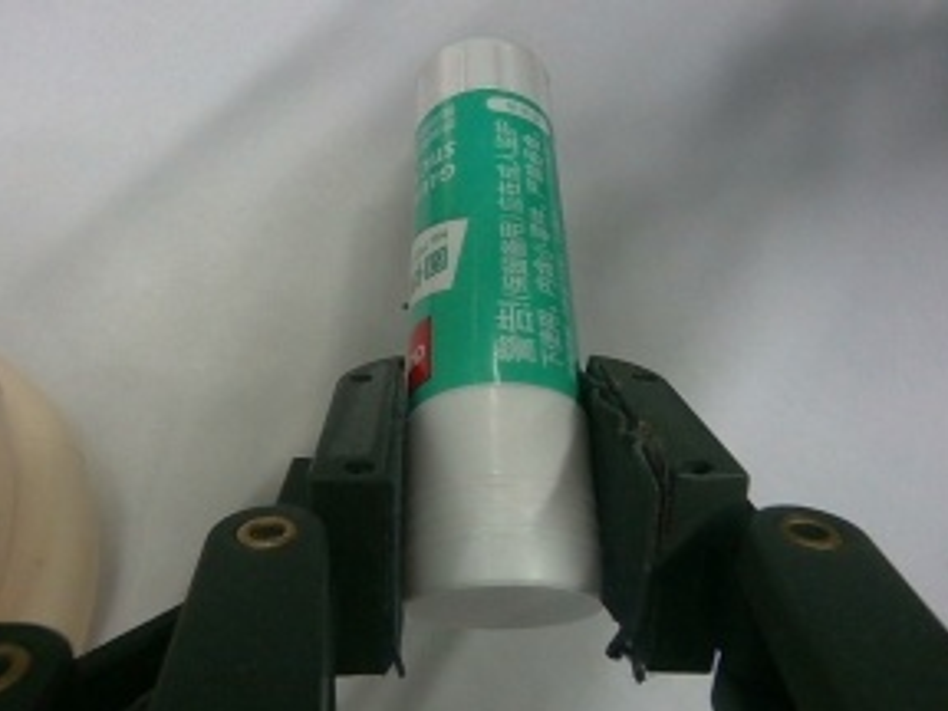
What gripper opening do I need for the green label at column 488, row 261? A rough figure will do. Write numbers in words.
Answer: two centimetres
